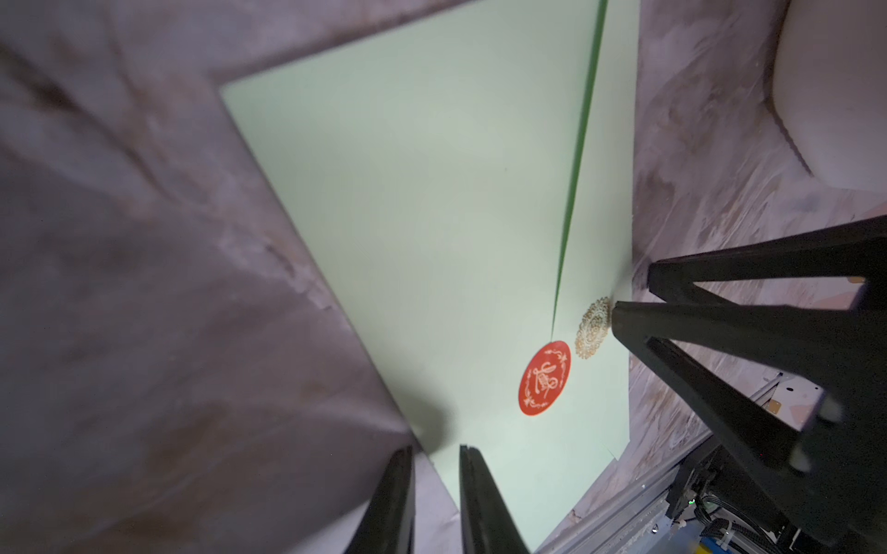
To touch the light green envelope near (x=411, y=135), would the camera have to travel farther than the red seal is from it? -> no
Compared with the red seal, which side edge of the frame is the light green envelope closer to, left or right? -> left
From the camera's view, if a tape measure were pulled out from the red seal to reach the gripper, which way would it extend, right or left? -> left
